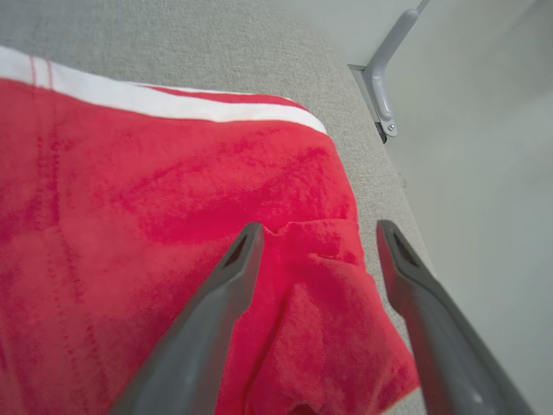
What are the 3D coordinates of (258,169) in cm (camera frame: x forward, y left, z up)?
(16.5, 1.0, 2.1)

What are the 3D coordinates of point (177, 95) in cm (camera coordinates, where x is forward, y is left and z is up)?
(17.0, 5.7, 6.4)

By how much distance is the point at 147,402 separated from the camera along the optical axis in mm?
54

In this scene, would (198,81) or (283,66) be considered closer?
(198,81)

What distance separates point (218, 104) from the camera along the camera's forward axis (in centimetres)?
17.7

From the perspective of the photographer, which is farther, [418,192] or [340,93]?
[418,192]

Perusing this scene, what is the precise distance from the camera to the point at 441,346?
6.0 cm

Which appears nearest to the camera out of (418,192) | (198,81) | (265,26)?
(198,81)

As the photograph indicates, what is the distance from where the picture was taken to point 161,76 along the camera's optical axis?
17.5 cm

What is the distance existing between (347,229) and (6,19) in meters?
0.22

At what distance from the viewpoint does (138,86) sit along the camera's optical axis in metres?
0.16

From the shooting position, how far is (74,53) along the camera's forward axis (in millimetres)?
164

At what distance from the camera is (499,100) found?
1119mm

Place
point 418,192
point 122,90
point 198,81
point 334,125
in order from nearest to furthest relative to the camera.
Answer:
point 122,90
point 198,81
point 334,125
point 418,192

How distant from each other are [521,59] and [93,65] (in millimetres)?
1940

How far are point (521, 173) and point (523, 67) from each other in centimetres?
77.3

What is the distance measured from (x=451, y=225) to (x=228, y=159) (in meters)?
0.82

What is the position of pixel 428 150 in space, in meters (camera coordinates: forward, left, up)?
(0.869, -0.491, 0.185)

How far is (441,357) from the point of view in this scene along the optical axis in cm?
5.8

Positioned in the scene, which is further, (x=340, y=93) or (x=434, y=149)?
(x=434, y=149)

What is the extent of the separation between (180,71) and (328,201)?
0.12m

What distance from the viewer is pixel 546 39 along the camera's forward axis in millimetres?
1534

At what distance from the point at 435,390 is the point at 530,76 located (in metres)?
1.91
